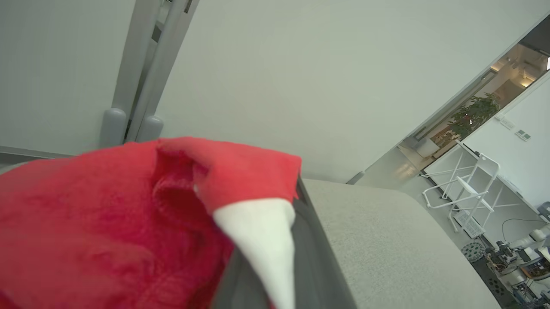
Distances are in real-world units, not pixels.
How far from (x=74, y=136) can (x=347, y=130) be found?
764mm

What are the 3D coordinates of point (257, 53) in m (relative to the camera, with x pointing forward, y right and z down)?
(0.450, -0.040, -0.254)

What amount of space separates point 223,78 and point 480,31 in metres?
0.78

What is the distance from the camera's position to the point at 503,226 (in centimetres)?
213.5

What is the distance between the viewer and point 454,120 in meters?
3.42

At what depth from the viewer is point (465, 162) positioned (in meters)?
2.53

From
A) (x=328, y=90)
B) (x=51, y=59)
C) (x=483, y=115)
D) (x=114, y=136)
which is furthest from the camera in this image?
(x=483, y=115)

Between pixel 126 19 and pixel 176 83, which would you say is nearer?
pixel 126 19

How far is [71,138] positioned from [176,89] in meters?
0.25

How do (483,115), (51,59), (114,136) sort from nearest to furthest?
(51,59) → (114,136) → (483,115)

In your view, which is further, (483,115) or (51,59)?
(483,115)

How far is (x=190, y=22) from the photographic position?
1.209ft

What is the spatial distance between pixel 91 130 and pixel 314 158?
66.6cm

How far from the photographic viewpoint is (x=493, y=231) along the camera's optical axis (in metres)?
2.16

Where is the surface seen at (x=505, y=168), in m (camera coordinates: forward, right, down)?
(2.221, 2.574, -0.012)

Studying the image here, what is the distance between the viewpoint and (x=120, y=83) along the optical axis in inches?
15.63

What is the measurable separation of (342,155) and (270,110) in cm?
42.3

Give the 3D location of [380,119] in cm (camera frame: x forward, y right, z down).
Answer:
(76.9, 38.8, -18.8)

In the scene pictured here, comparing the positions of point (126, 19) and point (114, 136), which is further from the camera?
point (114, 136)

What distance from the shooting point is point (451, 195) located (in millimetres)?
2533

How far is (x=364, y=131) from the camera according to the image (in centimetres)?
79.1

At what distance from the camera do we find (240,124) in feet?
1.89

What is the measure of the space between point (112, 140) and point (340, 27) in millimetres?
578
